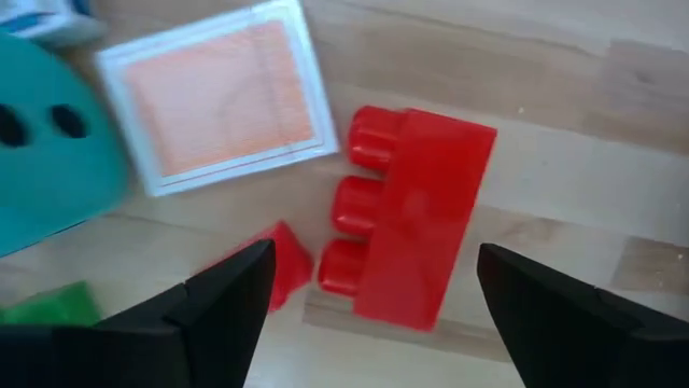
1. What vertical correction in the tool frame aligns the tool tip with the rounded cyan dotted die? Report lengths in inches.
1.0 up
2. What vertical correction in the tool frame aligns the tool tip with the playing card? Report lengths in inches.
1.7 up
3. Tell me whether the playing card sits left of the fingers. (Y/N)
Y.
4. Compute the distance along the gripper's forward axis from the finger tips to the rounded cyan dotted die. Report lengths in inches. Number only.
1.3
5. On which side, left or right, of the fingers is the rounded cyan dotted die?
left
